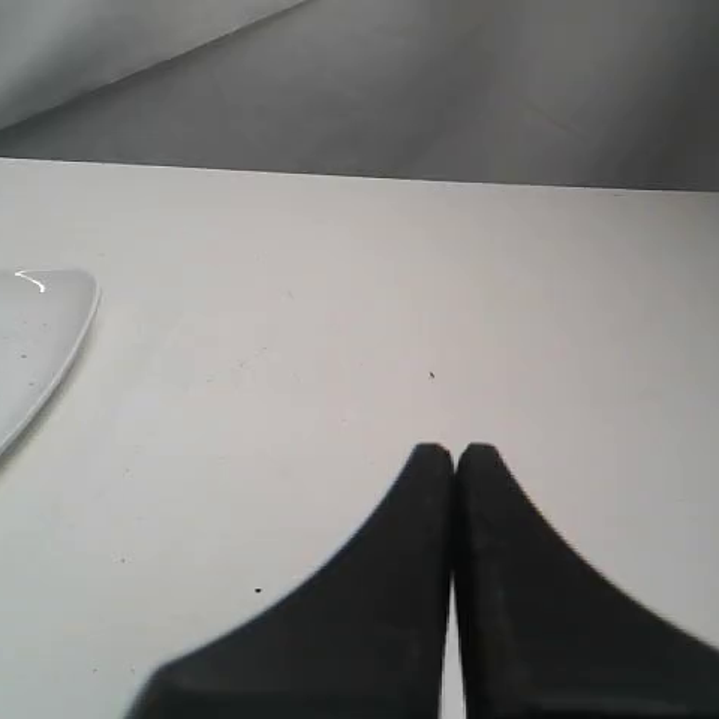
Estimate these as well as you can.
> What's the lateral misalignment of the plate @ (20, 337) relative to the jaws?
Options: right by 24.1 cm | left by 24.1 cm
left by 24.1 cm
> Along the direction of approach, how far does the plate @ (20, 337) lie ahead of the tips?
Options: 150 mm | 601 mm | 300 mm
300 mm
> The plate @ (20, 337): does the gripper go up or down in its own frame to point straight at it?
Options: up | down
down
